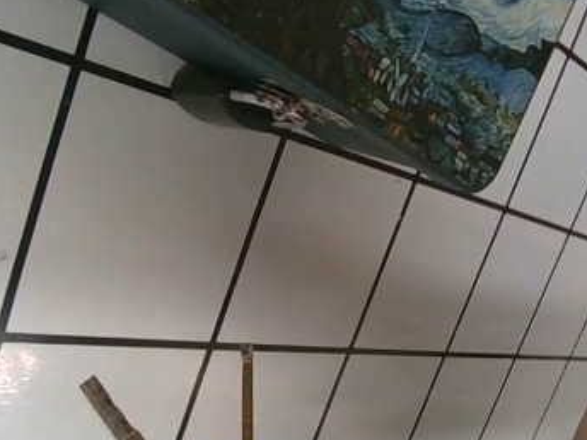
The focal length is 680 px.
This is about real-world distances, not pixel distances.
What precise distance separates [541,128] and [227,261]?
0.783 ft

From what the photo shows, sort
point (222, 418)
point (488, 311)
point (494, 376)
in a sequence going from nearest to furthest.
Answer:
1. point (222, 418)
2. point (488, 311)
3. point (494, 376)

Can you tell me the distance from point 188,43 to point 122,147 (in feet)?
0.20

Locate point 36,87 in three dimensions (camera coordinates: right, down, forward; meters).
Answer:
(-0.083, -0.043, 0.212)

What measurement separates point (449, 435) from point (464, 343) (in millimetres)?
80

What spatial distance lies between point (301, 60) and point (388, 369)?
267 millimetres

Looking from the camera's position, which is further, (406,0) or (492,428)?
(492,428)

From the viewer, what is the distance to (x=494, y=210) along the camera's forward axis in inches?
16.72

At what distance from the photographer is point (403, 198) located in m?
0.36

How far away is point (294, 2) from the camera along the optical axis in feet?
0.56

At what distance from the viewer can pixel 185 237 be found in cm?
27.2

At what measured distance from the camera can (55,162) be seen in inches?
8.81

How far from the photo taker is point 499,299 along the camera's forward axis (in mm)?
469

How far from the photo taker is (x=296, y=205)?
0.31m

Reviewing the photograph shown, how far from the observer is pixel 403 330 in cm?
40.2

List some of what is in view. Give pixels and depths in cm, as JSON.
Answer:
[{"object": "tiny dark brownish-brass padlock", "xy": [255, 103], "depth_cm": 22.3}]

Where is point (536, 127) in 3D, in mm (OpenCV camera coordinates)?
(146, -56, 424)

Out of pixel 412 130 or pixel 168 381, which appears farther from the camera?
pixel 168 381
